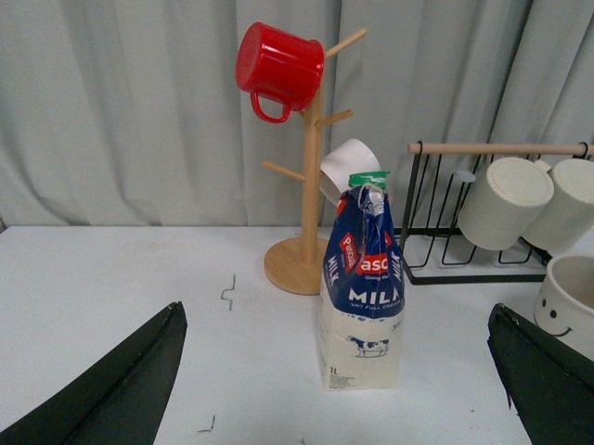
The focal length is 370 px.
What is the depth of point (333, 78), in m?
0.48
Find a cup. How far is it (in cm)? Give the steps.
Pixel: (279, 67)
Edge pixels: (262, 118), (290, 33)
Size in pixels = √((290 - 262)² + (118 - 33)²) = 89 px
True size ≈ 8.7 cm
Depth = focal length · true size / size in pixels = 370 · 8.7 / 89 = 36.2 cm
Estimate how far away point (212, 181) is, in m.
0.57
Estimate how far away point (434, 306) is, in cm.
47.7
